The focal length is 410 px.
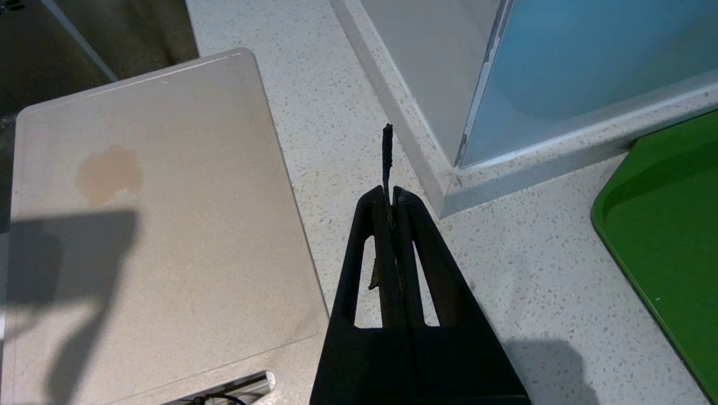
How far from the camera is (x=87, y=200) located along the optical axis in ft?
1.23

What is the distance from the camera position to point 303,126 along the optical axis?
0.42 m

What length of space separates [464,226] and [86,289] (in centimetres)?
31.8

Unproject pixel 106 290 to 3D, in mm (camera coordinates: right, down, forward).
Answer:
(-206, 72, 329)

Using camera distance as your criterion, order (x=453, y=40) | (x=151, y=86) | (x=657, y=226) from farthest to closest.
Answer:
(x=151, y=86) → (x=657, y=226) → (x=453, y=40)

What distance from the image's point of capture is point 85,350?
1.005 ft

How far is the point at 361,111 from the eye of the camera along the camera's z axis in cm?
42.5

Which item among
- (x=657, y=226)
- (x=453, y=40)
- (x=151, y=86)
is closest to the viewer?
(x=453, y=40)

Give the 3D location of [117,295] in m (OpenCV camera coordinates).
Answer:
(-0.196, 0.075, 0.327)

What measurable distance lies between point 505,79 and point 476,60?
0.02 m

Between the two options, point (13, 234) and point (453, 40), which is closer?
point (453, 40)

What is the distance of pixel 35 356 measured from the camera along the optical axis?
305 millimetres

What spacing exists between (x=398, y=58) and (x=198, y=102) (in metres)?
0.21

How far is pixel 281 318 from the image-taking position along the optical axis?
316 millimetres

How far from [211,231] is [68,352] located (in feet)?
0.45

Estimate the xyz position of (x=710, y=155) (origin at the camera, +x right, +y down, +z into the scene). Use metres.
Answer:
(0.311, -0.042, 0.370)

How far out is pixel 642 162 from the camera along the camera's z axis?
36.2cm

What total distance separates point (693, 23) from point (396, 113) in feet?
0.72

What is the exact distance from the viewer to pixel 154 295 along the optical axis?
0.33m

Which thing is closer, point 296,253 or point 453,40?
point 453,40

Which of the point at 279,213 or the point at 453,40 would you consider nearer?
the point at 453,40

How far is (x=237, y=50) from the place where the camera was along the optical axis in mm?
477

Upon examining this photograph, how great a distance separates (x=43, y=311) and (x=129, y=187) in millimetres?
123
